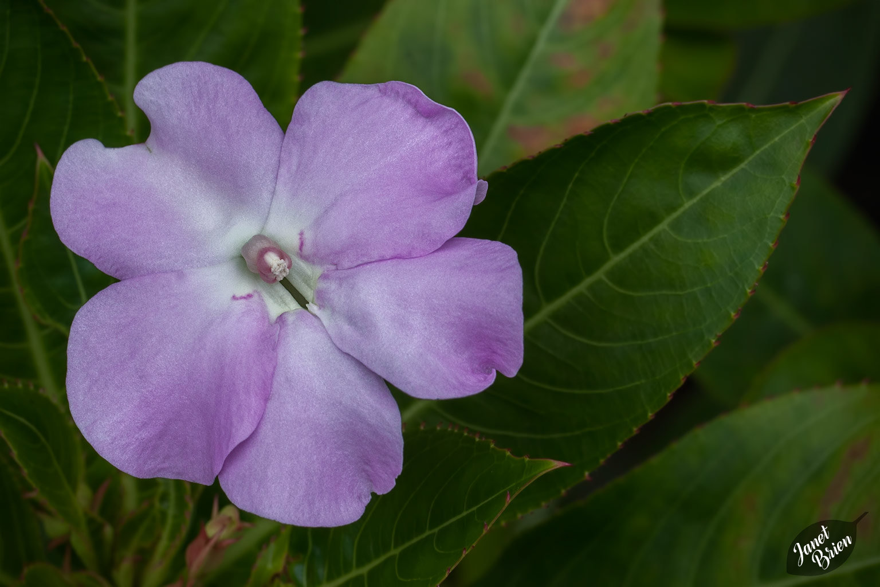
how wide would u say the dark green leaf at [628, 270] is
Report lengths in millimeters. About 38 millimeters, judging by the image.
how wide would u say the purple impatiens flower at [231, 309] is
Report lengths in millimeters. About 57 millimeters, judging by the image.
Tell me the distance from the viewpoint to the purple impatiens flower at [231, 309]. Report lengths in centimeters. Depth: 15.6 centimeters.
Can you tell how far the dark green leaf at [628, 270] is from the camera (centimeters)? It's roughly 17.5 centimeters from the lens.
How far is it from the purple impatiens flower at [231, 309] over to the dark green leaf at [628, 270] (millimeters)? 56 millimeters
